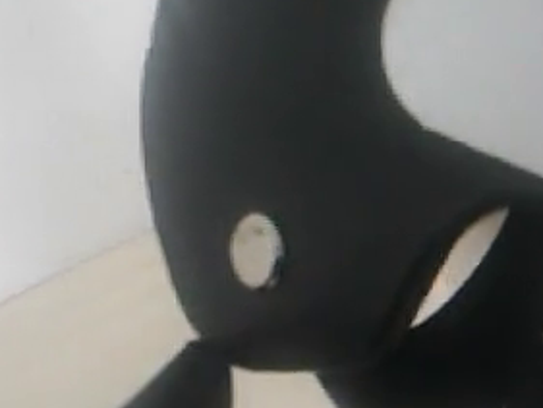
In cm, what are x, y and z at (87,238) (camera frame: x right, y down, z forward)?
(-11.4, 2.2, 61.7)

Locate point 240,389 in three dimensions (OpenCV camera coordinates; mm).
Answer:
(-16, 101, 525)

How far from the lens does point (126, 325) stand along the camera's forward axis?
1.915 ft

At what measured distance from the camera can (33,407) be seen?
549 millimetres

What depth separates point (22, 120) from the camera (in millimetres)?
550

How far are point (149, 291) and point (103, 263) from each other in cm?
4.6

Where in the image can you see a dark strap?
(445, 397)

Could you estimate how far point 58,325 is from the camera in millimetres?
596

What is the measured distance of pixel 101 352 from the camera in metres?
0.571

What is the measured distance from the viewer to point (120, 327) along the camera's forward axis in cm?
58.3

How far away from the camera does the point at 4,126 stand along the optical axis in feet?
1.791

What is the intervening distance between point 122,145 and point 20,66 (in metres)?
0.086

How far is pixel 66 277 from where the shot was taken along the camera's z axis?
629 millimetres
